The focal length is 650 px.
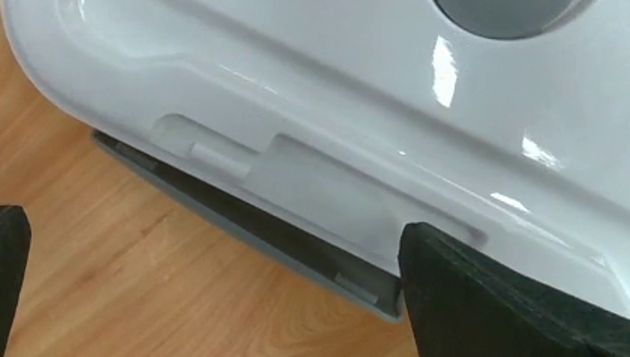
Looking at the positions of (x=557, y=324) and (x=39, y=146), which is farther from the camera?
(x=39, y=146)

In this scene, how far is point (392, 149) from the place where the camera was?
16.0cm

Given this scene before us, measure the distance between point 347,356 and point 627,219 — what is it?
0.178 m

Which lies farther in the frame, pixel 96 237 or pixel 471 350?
pixel 96 237

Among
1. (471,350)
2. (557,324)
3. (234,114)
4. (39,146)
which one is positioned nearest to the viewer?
(557,324)

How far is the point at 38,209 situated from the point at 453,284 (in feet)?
0.822

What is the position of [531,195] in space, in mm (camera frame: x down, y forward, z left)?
(4, 168, -52)

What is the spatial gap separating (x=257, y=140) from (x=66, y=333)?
218 mm

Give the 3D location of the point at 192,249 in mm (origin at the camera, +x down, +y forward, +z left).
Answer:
(35, 315, 61)

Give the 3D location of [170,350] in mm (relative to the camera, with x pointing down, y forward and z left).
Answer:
(85, 319, 73)

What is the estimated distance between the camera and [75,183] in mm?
312

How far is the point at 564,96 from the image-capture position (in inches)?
6.52

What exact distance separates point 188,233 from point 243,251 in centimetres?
2.9

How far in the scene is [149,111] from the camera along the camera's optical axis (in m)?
0.149

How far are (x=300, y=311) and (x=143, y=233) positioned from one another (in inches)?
3.37

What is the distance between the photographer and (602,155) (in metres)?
0.169

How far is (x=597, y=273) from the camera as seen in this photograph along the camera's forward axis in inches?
6.49

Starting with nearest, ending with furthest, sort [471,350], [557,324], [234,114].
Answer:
[557,324]
[471,350]
[234,114]

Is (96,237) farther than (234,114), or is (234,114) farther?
(96,237)

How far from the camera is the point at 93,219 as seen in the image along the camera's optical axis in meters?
0.313

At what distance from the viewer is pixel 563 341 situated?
0.088 m

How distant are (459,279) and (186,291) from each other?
0.719 ft

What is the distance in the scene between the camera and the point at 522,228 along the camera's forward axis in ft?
0.540
